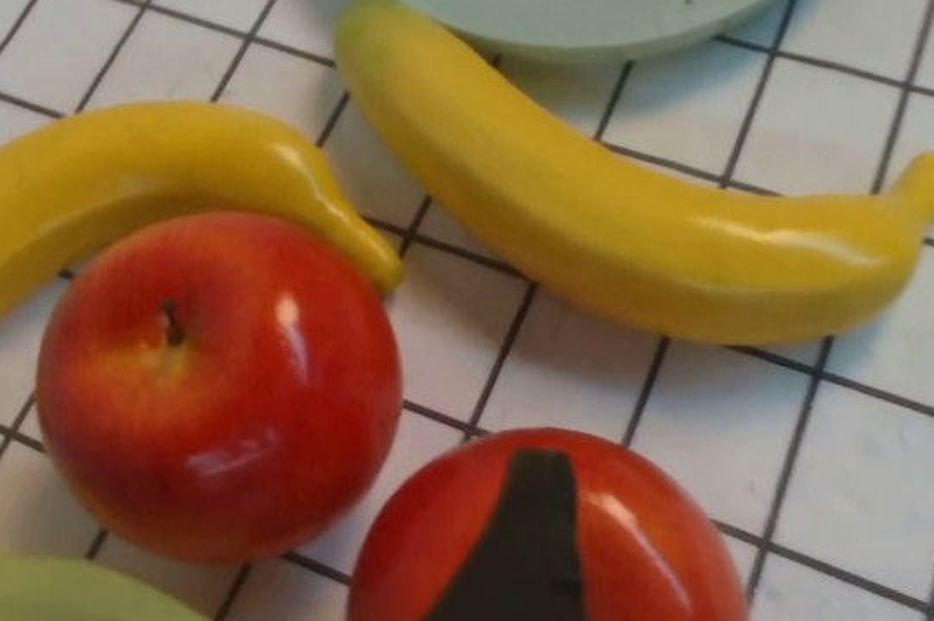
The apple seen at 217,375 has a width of 7.7 centimetres.
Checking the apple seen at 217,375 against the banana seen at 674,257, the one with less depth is the apple.
